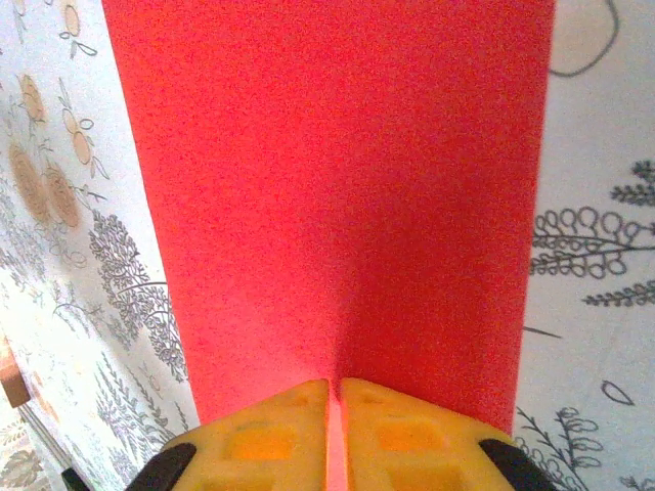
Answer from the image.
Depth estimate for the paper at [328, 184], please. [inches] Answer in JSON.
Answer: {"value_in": 3.0}
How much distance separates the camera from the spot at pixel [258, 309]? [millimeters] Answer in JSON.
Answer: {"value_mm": 105}
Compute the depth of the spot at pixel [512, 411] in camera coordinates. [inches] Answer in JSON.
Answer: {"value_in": 2.7}
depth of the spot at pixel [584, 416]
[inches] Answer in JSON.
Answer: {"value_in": 2.4}
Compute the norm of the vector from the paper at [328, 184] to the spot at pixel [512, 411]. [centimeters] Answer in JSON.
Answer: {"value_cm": 5.2}
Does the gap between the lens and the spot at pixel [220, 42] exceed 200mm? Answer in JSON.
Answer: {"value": false}
